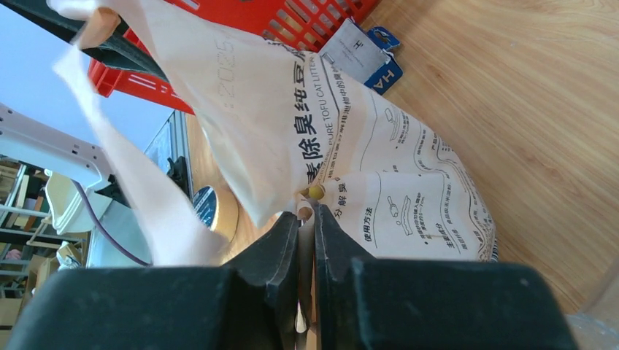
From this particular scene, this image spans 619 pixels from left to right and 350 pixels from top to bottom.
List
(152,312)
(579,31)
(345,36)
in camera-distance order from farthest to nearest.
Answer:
(345,36) > (579,31) > (152,312)

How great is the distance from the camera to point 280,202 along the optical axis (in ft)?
0.470

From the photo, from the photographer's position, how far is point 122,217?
86.5cm

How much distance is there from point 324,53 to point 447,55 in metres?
0.155

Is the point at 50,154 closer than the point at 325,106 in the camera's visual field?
No

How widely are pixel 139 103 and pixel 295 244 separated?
2.780 feet

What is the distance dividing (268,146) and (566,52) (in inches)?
10.30

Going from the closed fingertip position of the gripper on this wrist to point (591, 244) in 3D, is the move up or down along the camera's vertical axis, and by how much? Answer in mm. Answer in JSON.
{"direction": "down", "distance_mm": 29}

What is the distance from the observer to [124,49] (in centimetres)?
17.3

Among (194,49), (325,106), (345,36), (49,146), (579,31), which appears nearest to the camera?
(194,49)

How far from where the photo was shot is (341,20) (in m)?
0.418

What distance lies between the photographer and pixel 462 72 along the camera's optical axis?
1.006 feet

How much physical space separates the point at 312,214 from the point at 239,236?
1.205 ft

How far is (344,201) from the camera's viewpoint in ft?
0.560

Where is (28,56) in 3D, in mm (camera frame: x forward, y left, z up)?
(654, 584, 246)

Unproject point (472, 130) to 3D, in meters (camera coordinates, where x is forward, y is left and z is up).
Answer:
(0.282, -0.150, 0.038)

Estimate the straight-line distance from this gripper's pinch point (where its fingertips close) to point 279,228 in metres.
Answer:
0.040

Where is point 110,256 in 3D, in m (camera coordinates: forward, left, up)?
(0.842, 0.531, -0.225)

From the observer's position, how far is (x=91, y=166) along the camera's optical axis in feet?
1.624

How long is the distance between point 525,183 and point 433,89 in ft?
0.431

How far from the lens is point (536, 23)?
0.893ft

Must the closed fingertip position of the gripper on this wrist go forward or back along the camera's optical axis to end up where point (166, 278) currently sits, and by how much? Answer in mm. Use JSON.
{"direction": "back", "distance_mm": 116}

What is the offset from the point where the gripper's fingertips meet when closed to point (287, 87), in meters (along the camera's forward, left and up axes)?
(0.016, 0.004, 0.063)

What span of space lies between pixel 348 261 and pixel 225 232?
1.367 ft

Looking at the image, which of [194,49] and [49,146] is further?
[49,146]

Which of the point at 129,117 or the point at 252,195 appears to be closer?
the point at 252,195

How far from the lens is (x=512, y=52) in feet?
0.915
